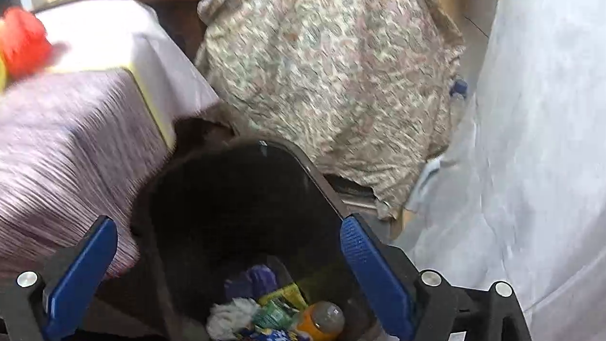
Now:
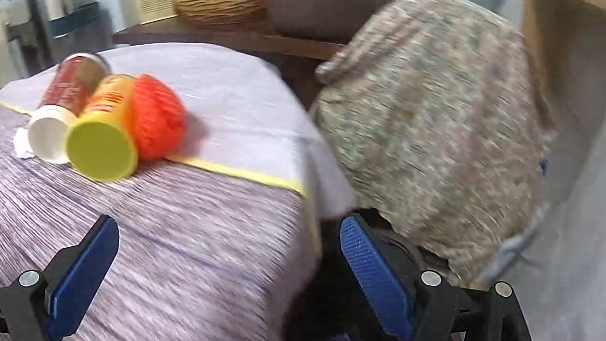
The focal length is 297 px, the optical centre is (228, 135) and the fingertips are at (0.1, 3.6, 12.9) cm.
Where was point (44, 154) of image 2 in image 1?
out of view
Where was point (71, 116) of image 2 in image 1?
out of view
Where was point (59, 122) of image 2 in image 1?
out of view
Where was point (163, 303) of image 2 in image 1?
out of view
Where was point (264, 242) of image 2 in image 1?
[84, 101]
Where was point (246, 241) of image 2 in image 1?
[70, 104]
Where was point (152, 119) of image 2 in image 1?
[15, 35]
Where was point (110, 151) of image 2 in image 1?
out of view
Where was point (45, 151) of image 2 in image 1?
out of view
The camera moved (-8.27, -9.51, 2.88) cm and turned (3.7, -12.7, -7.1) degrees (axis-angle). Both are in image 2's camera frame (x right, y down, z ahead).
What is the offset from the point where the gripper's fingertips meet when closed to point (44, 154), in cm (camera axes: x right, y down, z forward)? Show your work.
Same point in image 1: out of view, so can't triangulate
Depth by eye ≈ 27.9 cm
Right of the camera ≈ -20.1 cm
Down from the camera ≈ 2.0 cm
From the fingertips = (right, down, depth) - fingertips = (-20.1, 2.0, 27.9) - (0.1, 3.6, 12.9) = (-20.2, -1.6, 15.0) cm
Is that point where the fingertips would close? no
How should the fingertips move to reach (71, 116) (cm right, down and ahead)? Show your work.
Same point in image 1: out of view, so can't triangulate
Depth by eye ≈ 27.4 cm
Right of the camera ≈ -16.1 cm
Down from the camera ≈ -2.0 cm
From the fingertips = (right, down, depth) - fingertips = (-16.1, -2.0, 27.4) - (0.1, 3.6, 12.9) = (-16.2, -5.6, 14.5) cm
Is that point where the fingertips would close? no
